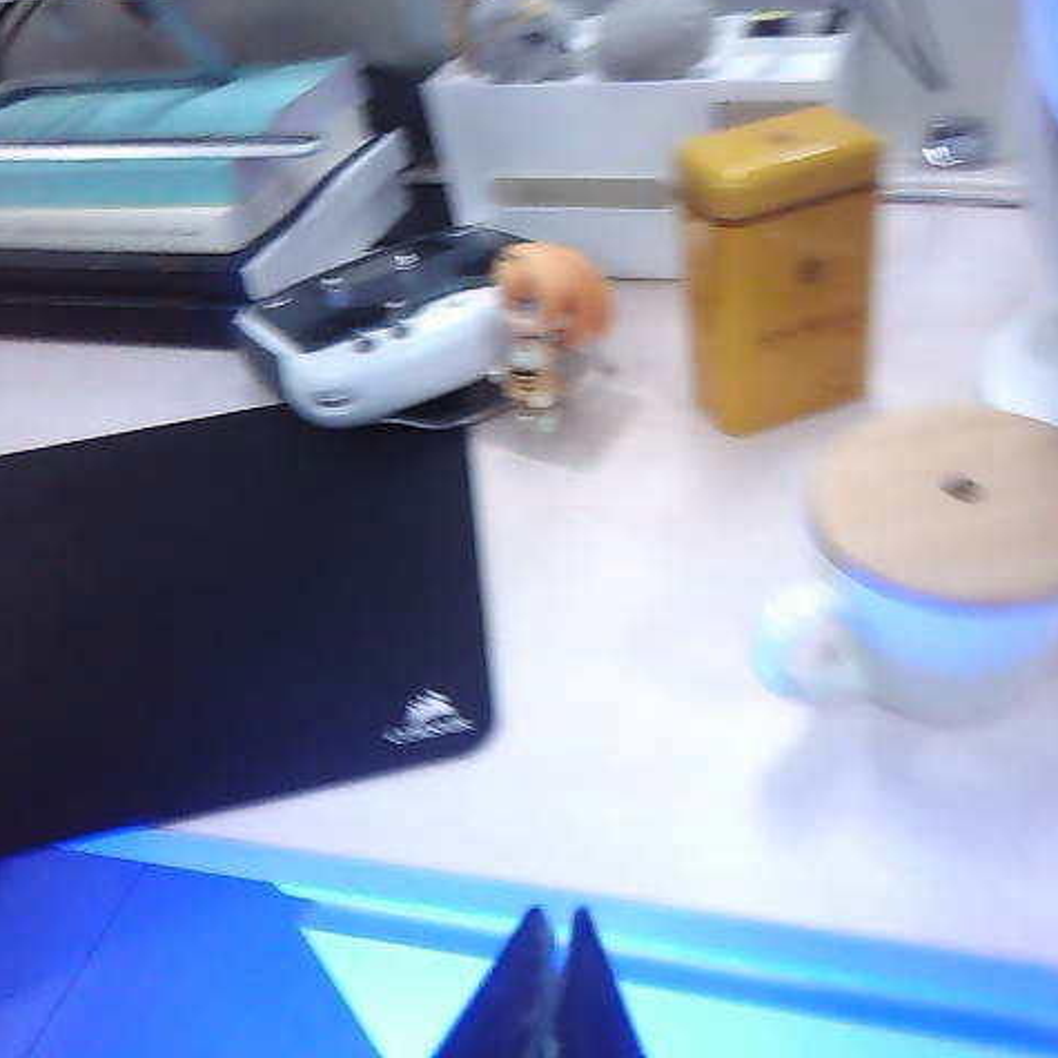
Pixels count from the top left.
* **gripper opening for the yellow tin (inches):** 3
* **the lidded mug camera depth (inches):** 12
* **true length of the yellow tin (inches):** 6
